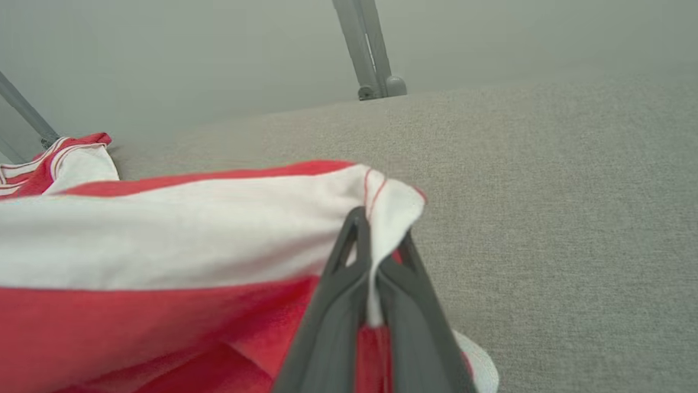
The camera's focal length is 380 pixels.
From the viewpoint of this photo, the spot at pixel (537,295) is 9 in away.
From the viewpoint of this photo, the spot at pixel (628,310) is 8 in away.
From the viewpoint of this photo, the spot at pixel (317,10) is 26 in away.
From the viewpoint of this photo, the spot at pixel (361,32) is 26 in away.
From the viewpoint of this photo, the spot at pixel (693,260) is 8 in away.
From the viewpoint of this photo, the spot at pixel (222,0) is 27 in away.
